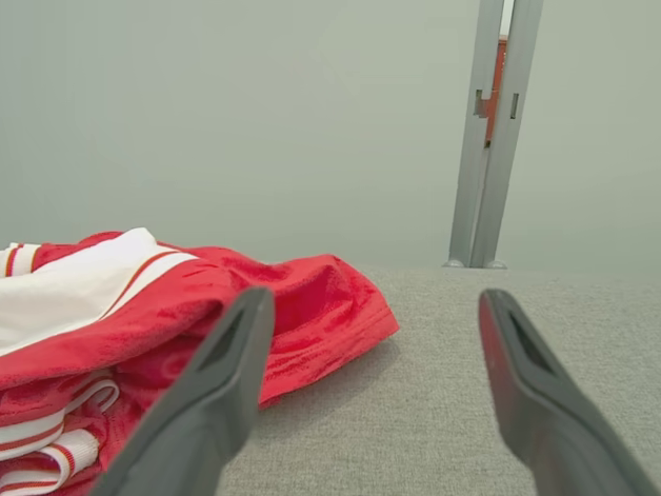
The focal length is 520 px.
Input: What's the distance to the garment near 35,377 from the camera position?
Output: 232 mm
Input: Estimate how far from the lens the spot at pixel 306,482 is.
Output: 261 mm
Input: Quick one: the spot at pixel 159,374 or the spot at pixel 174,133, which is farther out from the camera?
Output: the spot at pixel 174,133
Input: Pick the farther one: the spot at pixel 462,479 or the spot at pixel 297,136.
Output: the spot at pixel 297,136
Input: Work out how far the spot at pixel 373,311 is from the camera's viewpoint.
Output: 345 mm
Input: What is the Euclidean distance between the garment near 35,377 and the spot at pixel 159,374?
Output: 59 mm
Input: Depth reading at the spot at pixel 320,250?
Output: 828 mm
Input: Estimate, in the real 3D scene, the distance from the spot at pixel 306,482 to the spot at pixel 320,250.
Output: 580 mm
